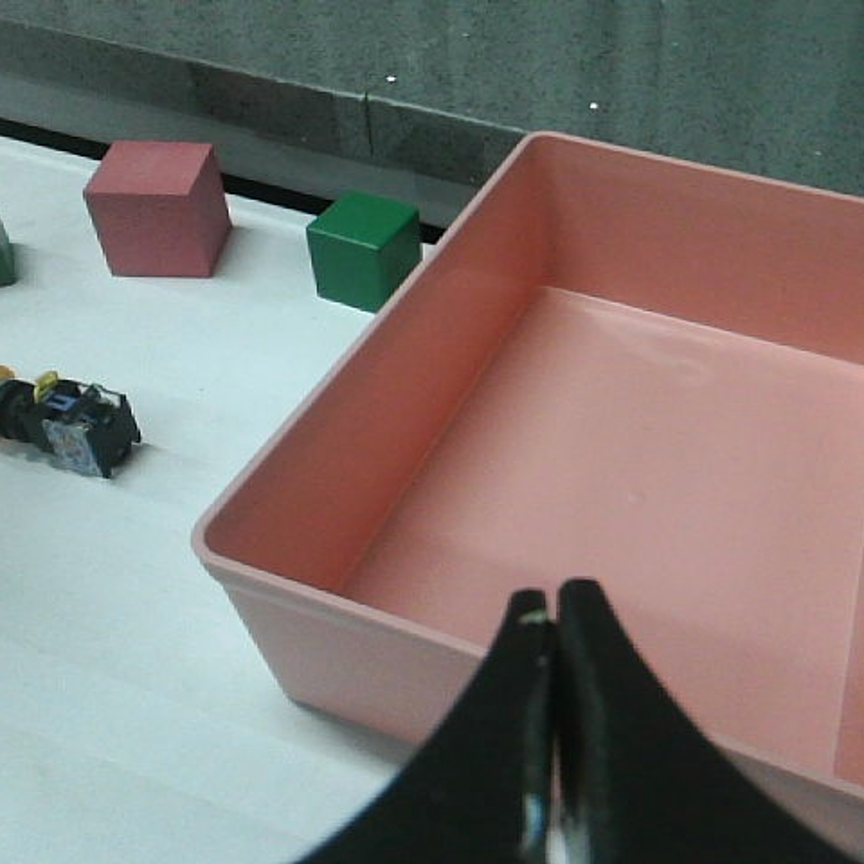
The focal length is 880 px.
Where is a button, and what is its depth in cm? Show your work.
Location: (62, 416)
Edges: (47, 454), (68, 378)
Size in pixels = √((68 - 47)² + (454 - 378)²) = 79 px
Actual size ≈ 3.8 cm
Depth = focal length · actual size / size in pixels = 880 · 3.8 / 79 = 42.3 cm
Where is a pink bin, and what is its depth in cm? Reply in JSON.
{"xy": [324, 632], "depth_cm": 29.5}
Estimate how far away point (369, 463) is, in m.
0.392
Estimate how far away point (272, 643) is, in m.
0.320
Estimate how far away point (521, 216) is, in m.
0.497
